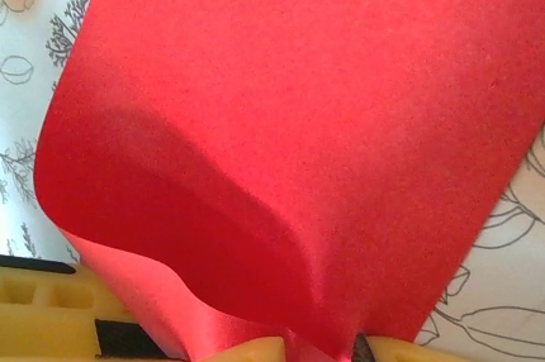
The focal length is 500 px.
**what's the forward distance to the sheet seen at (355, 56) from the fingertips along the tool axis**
roughly 9 mm

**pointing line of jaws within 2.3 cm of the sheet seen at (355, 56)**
no

